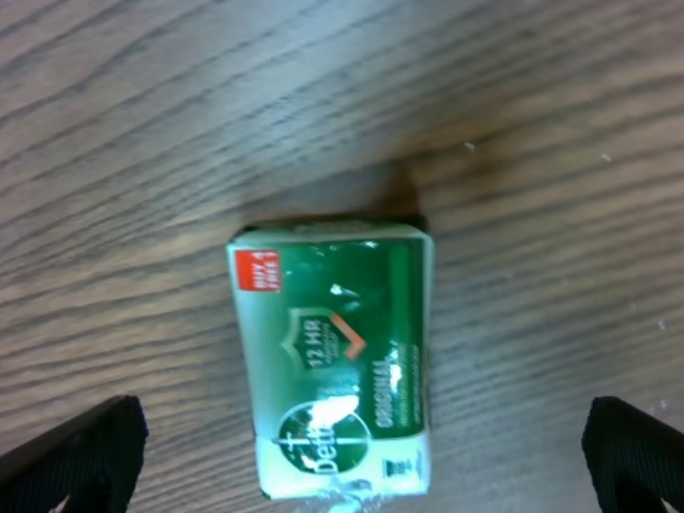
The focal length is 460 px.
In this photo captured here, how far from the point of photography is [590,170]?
13.5 centimetres

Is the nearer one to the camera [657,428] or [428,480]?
[657,428]

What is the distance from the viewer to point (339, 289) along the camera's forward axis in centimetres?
12.2

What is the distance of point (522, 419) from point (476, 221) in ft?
0.254

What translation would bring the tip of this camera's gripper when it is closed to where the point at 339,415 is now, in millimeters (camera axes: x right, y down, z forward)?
(-4, 11, 37)

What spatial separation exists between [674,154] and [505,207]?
0.051 meters

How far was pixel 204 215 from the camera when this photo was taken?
14.6 centimetres

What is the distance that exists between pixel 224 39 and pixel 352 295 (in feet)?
0.261

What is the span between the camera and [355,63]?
12.9 cm

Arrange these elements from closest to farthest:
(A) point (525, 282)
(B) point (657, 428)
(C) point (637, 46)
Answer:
(B) point (657, 428) < (C) point (637, 46) < (A) point (525, 282)

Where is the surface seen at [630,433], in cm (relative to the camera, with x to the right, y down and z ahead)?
(5.0, 3.1, 7.7)

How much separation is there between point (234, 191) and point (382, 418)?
0.264ft

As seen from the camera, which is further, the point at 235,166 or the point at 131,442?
the point at 235,166

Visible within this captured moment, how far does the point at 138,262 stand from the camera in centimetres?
15.3

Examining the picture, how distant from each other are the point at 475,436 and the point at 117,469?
0.125m

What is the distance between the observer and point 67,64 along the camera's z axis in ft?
0.438

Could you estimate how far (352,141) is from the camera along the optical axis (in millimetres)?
136

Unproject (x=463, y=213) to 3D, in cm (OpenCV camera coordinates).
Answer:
(3.8, -1.3, 14.1)

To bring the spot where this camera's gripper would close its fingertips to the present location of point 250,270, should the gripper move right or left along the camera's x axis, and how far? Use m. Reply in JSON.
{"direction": "left", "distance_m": 0.027}

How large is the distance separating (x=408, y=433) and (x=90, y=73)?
139 mm

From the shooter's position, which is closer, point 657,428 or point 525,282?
point 657,428

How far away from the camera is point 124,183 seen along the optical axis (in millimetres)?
144

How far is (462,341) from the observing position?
156mm

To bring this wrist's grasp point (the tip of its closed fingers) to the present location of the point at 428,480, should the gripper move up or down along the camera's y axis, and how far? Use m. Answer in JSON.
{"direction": "down", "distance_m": 0.036}

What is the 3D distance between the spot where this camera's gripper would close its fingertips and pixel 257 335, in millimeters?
44

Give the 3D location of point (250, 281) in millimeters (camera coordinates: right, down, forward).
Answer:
(-24, 7, 125)

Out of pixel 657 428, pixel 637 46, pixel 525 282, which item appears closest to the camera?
pixel 657 428
